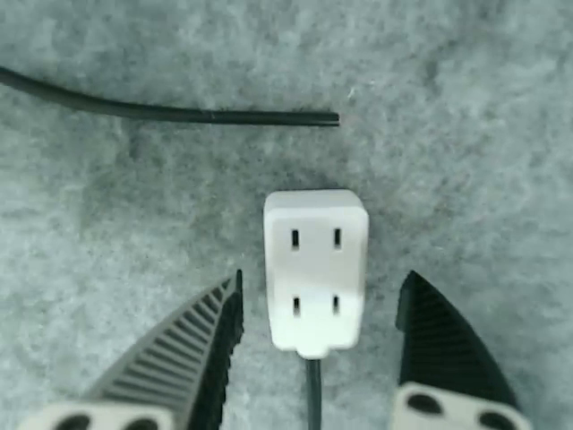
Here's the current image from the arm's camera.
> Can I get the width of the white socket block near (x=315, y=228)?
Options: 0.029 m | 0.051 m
0.029 m
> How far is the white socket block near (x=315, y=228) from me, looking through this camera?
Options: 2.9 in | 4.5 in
4.5 in
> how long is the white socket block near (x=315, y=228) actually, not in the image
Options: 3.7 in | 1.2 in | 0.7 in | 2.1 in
2.1 in
